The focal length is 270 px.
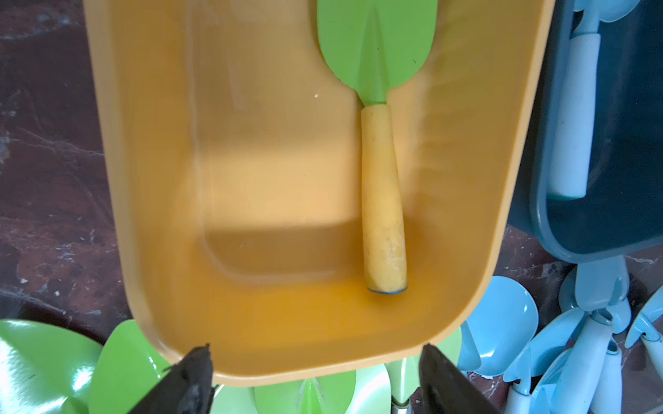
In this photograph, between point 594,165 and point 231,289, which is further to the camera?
point 594,165

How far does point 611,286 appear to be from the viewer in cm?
26.1

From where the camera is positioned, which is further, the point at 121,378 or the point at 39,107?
the point at 121,378

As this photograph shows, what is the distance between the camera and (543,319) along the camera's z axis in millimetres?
282

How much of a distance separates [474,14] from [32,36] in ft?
0.691

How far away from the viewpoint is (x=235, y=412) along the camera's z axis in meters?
0.174

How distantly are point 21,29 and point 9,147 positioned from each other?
0.050 m

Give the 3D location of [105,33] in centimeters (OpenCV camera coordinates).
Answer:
(-6.5, -4.7, 7.3)

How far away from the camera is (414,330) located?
0.476 feet

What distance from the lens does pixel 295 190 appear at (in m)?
0.164

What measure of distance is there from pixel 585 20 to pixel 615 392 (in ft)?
1.189

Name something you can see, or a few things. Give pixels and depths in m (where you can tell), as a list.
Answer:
- green shovel (377, 46): 0.153 m
- yellow box (165, 178)

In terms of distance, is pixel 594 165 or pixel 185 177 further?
pixel 594 165

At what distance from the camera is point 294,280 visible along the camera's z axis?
0.173 meters

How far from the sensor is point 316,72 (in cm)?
15.3

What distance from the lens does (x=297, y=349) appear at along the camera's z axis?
0.130m

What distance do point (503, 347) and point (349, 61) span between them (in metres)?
0.244

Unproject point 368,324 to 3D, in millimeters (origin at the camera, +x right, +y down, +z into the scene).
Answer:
(20, 61, 150)
